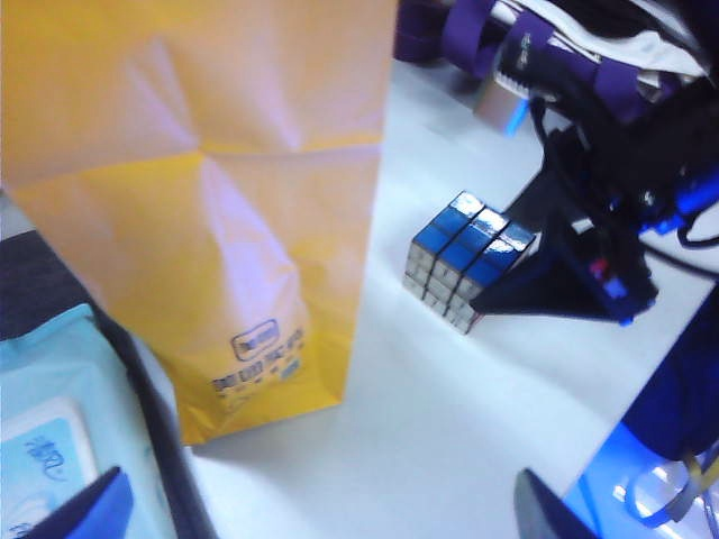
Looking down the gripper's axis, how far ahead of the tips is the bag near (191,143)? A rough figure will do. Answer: Still 2 in.
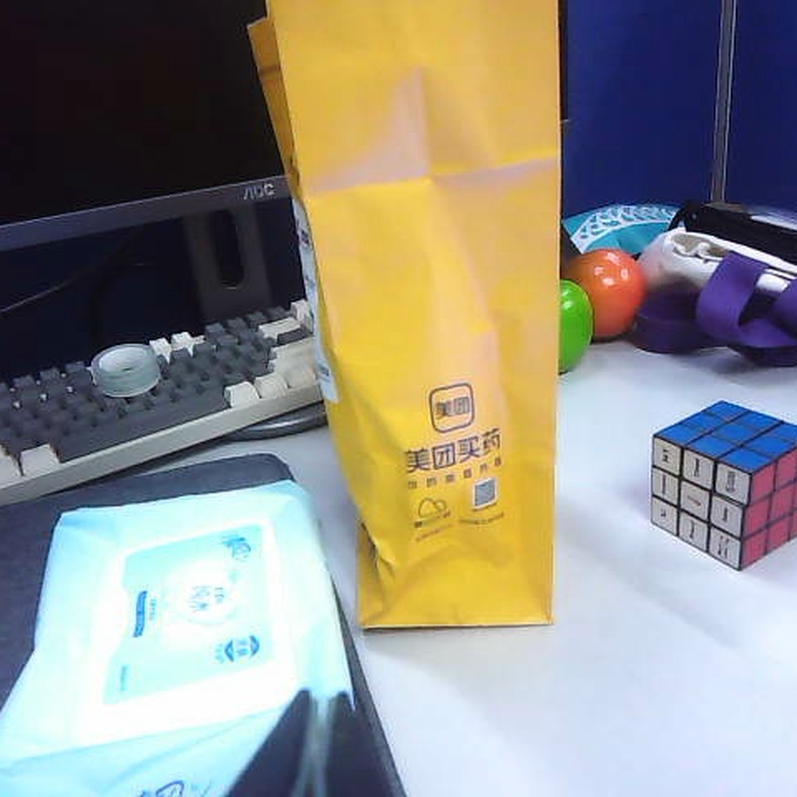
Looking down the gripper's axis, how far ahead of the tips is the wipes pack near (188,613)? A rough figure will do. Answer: Still 6 in.
